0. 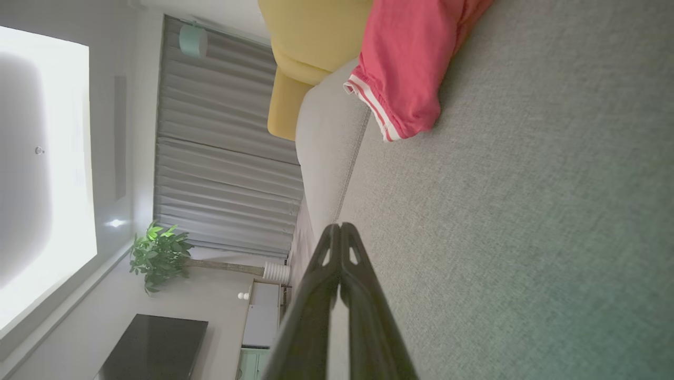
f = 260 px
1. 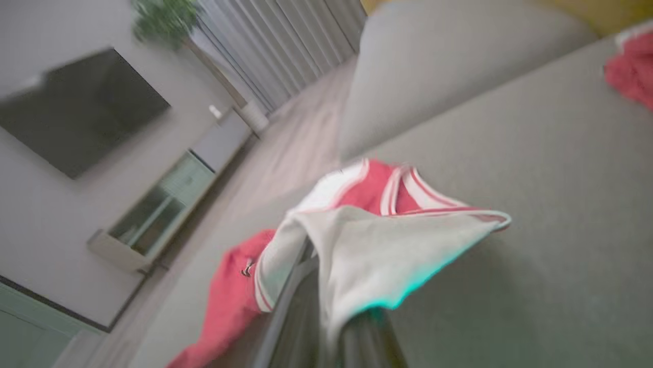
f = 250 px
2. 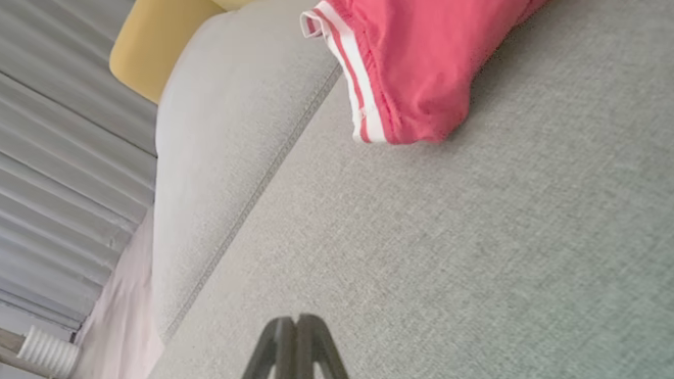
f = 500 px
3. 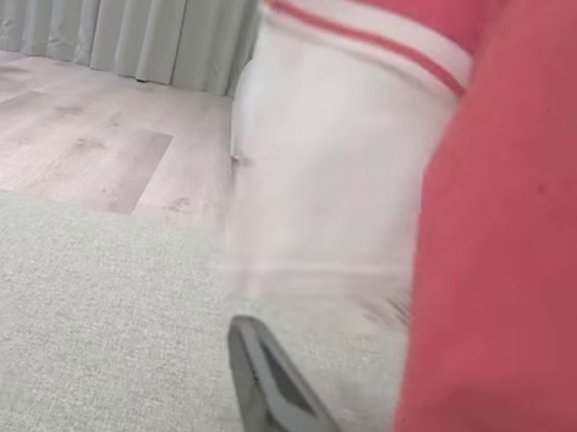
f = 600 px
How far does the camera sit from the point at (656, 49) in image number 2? 0.2 m.
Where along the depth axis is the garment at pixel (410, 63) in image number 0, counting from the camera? 0.2 m.
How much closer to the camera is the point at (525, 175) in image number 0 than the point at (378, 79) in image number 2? 0.1 m.
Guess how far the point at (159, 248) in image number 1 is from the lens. 1.9 m.
